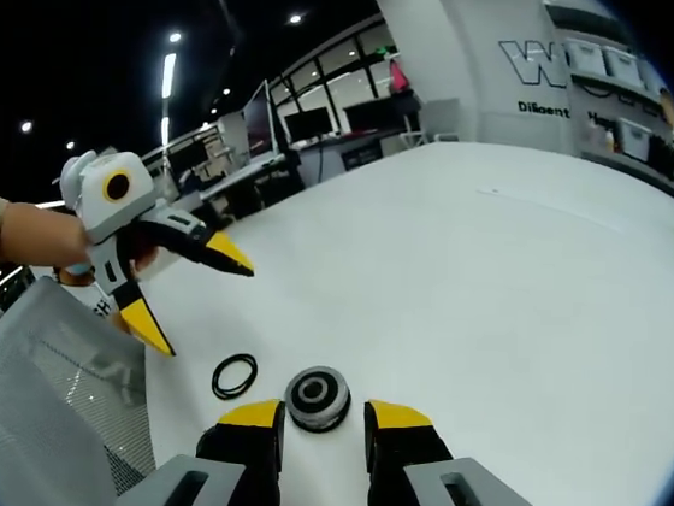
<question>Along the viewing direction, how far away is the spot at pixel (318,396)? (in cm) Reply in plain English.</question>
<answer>The camera is separated from the spot at pixel (318,396) by 13.9 cm.</answer>
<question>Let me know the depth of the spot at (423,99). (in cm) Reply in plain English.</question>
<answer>The spot at (423,99) has a depth from the camera of 196.3 cm.</answer>
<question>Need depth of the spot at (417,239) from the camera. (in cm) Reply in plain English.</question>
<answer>The camera is separated from the spot at (417,239) by 31.2 cm.</answer>
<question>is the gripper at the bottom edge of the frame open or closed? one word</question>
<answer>open</answer>
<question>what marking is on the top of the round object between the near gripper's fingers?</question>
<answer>concentric black and grey rings</answer>
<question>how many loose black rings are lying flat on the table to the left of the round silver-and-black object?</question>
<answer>looks like two, overlapping</answer>
